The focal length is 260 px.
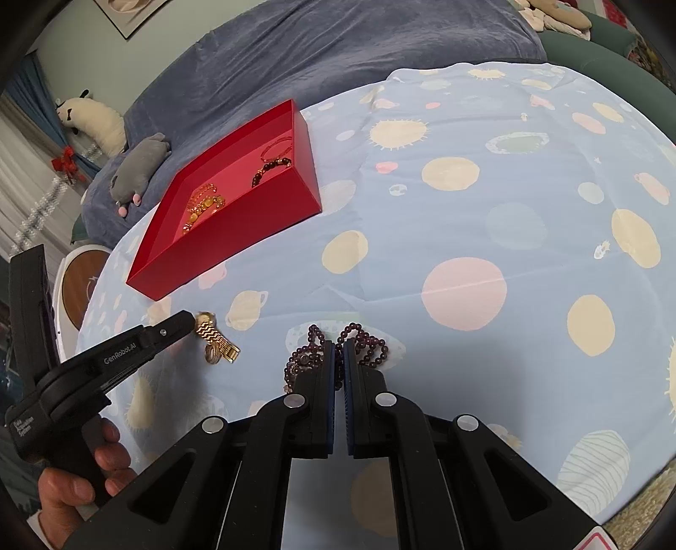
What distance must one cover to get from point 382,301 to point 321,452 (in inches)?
3.90

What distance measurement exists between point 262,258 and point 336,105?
11.95 inches

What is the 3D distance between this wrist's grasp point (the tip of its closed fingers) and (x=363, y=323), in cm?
2.7

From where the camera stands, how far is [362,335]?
140 millimetres

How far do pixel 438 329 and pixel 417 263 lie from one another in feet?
0.143

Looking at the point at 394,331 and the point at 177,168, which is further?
the point at 177,168

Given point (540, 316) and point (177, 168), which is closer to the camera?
point (540, 316)

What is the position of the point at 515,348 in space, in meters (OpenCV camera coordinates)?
(0.087, 0.031, 0.105)

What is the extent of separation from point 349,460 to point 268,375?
0.074m

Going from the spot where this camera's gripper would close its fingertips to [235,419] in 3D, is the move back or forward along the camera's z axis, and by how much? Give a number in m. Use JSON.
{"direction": "forward", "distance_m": 0.019}

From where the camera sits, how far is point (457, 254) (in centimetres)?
14.4

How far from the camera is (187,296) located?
9.43 inches

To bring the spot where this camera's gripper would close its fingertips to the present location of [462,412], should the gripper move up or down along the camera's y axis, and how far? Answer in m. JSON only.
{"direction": "down", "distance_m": 0.023}

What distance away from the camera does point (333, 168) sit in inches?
9.53

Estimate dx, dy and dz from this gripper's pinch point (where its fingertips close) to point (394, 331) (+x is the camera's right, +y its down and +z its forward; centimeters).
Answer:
(2.8, -1.1, 0.8)

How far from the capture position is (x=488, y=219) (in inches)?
5.77

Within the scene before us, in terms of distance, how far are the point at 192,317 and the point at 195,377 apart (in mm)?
50

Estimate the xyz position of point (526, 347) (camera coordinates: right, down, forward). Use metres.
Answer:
(0.092, 0.031, 0.103)

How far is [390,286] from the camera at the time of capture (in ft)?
0.501

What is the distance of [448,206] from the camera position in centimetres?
16.5

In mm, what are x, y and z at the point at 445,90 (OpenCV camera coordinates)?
(142, -259, 258)

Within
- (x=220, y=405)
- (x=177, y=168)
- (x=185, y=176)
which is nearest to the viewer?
(x=220, y=405)

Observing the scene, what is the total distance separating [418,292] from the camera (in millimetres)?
144

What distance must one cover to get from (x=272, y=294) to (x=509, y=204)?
18.1 cm

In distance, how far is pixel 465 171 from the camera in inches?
6.87

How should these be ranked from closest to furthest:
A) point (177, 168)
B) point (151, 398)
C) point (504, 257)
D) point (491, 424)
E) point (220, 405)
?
point (491, 424), point (504, 257), point (220, 405), point (151, 398), point (177, 168)

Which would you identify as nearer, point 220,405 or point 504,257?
point 504,257
